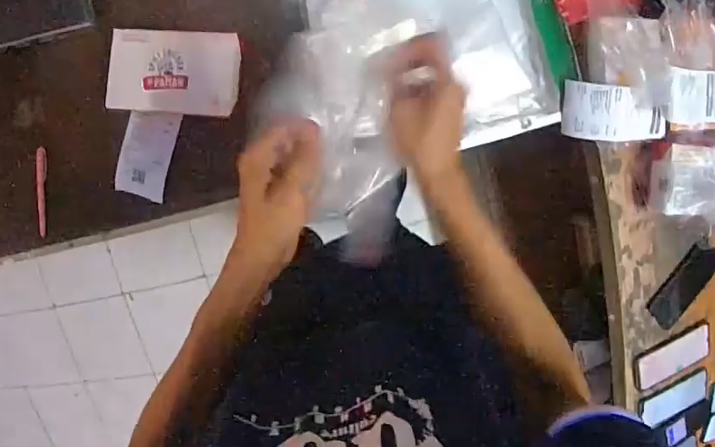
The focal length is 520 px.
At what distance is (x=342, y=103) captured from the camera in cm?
43.7

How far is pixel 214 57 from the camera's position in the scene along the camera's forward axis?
618mm

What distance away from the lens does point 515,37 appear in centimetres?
65.9

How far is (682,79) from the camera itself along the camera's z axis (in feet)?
1.997

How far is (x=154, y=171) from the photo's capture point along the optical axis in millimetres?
674

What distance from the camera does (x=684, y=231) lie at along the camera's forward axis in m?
0.757

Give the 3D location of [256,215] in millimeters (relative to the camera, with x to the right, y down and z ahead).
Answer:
(-77, -6, 392)

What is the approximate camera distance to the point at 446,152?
0.430 m

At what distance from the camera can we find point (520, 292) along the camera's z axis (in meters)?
0.430

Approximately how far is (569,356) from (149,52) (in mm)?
595

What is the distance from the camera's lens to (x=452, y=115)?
42.8 cm

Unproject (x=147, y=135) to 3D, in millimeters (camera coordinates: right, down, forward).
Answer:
(-291, -115, 669)

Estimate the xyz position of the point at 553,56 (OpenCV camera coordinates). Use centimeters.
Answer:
(28.9, -23.2, 68.7)

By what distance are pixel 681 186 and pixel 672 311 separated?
0.253 m
